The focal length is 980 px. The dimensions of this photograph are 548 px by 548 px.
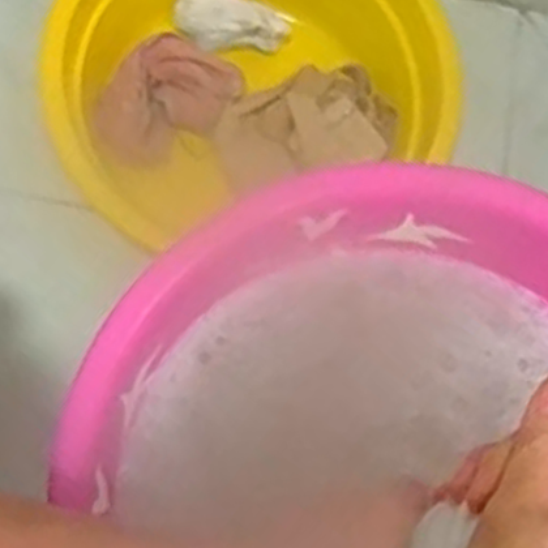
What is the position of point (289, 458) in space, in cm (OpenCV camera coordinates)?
(0.8, 10.1, 53.8)

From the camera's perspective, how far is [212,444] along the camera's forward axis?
1.771 feet

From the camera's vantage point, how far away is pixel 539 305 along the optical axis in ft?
1.941

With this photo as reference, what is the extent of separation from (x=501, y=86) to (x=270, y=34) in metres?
0.237

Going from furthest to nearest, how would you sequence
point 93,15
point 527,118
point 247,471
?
1. point 527,118
2. point 93,15
3. point 247,471

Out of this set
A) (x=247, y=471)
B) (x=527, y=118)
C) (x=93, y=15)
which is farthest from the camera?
(x=527, y=118)

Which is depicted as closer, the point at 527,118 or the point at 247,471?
the point at 247,471

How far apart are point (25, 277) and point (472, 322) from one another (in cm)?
43.4

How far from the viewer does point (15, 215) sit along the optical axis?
0.863m

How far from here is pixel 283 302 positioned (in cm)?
57.2

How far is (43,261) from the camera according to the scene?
85.8cm

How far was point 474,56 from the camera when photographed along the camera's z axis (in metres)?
1.008

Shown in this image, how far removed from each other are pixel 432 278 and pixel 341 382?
0.286 feet

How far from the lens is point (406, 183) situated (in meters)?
0.551

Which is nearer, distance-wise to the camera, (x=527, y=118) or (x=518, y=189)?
(x=518, y=189)

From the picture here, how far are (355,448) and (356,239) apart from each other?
0.117m

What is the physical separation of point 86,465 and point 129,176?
47.6 cm

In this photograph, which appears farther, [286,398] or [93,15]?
[93,15]

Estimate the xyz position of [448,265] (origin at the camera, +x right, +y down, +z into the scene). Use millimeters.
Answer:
(102, -5, 596)

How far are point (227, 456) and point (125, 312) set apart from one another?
10.1 centimetres

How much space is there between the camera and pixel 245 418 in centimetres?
54.8

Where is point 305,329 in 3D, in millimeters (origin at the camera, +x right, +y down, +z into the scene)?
(18, 32, 570)

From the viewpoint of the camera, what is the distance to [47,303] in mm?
861
